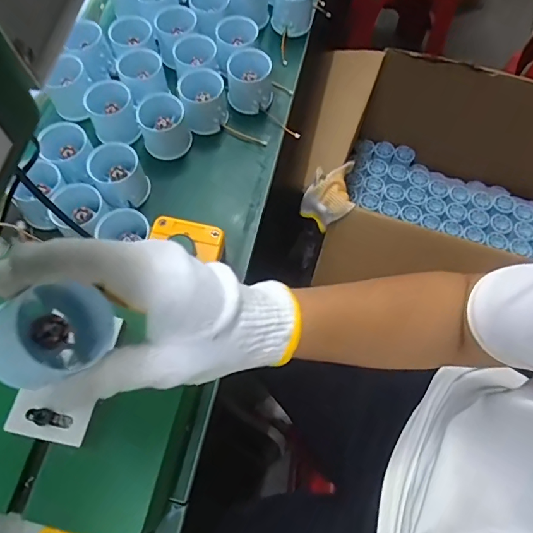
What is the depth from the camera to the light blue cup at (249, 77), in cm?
52.3
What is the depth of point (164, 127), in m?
0.47
